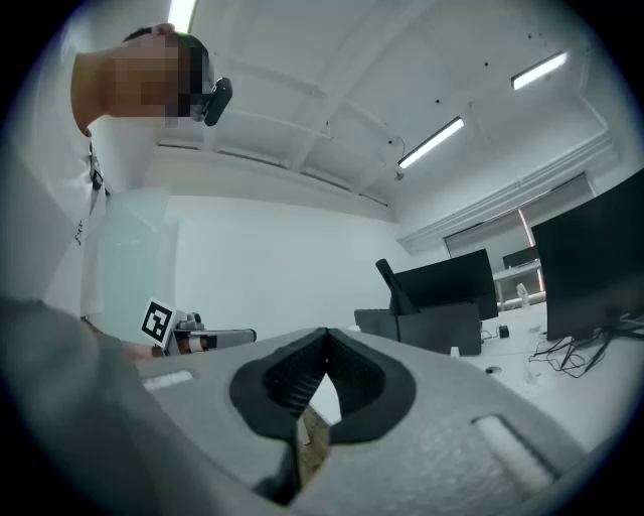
### Find the distance between the lamp @ x=398, y=288 and the spot at x=337, y=150. Answer in m. Answer in JSON.
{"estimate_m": 2.9}

### Checking: how far is the spot at x=308, y=176 from my camera right now in m? Answer in JSON.
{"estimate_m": 2.8}

### Is the lamp @ x=398, y=288 at less than 0.93 m from the camera? Answer in JSON.
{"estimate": true}

### What distance is the spot at x=341, y=218 from the camera at in m? Answer in JSON.
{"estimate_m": 2.7}

